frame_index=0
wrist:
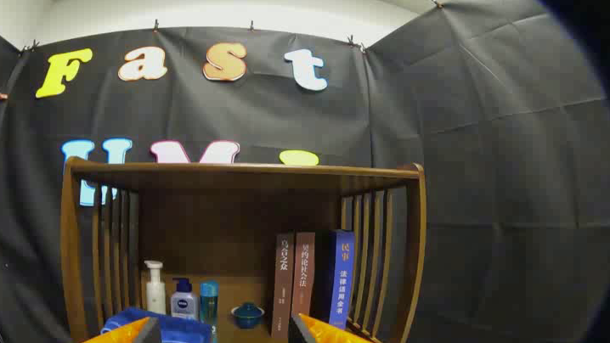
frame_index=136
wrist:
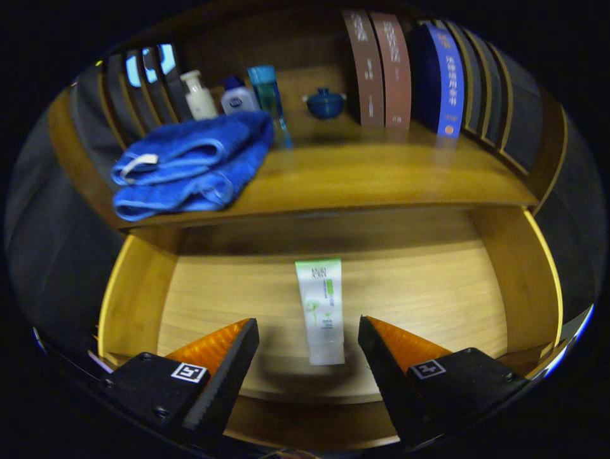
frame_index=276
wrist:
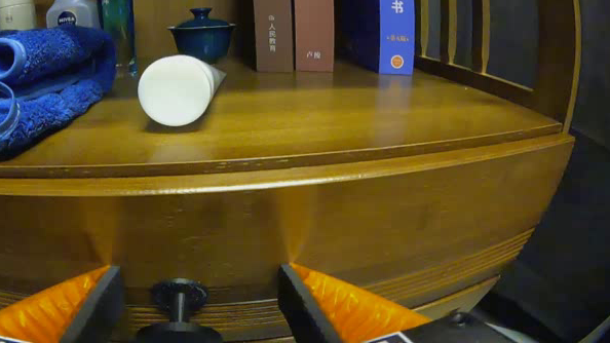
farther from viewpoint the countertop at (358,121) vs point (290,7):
Point (290,7)
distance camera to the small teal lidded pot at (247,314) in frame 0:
52 centimetres
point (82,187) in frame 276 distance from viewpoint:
11 centimetres
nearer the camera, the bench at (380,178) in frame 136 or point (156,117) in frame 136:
The bench at (380,178) in frame 136
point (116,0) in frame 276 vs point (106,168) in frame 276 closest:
Point (106,168) in frame 276
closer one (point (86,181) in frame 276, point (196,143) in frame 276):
Point (86,181) in frame 276
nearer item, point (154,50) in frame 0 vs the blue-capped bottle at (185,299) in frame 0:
The blue-capped bottle at (185,299) in frame 0
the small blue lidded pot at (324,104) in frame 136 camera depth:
28 centimetres
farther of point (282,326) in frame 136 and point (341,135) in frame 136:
Point (341,135) in frame 136
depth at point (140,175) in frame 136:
17 centimetres
